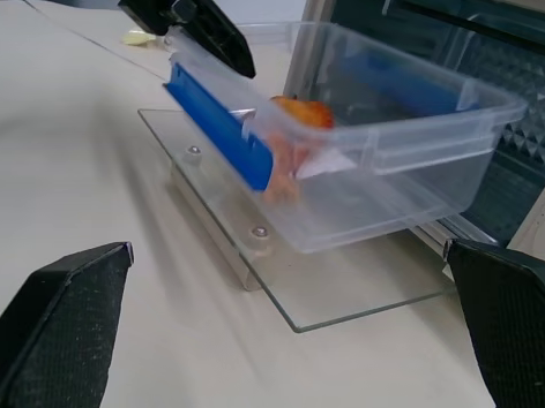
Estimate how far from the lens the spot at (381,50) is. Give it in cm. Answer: Roughly 35.1 cm
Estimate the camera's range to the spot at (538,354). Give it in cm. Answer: Roughly 6.9 cm
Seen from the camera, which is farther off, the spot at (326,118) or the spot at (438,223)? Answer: The spot at (326,118)
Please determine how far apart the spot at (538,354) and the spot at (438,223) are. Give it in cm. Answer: Roughly 24.2 cm
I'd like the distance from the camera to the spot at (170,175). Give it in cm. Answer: Roughly 35.2 cm
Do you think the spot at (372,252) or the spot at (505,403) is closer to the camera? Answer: The spot at (505,403)
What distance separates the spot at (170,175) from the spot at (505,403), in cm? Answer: Roughly 30.5 cm
